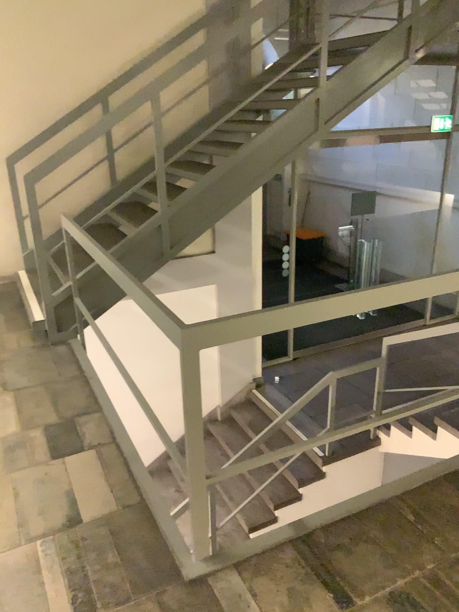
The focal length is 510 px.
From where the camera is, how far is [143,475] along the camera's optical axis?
2.17 metres

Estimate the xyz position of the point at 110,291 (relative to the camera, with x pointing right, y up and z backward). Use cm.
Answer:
(-85, 5, -364)

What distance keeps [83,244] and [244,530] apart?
1513 millimetres

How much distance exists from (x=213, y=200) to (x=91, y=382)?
1.56m

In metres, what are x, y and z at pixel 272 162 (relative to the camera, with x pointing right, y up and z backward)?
(0.33, 1.03, -3.85)

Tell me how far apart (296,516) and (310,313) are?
0.85 meters

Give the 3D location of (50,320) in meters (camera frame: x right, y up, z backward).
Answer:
(-1.24, -0.15, -3.55)

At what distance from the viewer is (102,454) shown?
235 centimetres

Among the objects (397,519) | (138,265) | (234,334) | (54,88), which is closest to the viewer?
(234,334)

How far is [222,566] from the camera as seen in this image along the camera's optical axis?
5.80ft

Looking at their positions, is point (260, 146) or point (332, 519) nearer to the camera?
point (332, 519)

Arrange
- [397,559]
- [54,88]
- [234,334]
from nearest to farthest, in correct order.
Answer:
[234,334], [397,559], [54,88]

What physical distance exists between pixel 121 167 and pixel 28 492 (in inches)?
139

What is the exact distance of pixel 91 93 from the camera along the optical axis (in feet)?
14.8

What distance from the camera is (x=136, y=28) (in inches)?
178

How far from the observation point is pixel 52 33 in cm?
429

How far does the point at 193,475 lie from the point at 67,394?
4.74ft

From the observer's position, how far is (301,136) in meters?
3.87

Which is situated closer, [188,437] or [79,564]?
[188,437]

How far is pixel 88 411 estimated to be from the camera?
271cm

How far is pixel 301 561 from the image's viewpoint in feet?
5.85

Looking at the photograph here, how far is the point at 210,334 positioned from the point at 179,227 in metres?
2.21

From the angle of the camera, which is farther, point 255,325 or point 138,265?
point 138,265
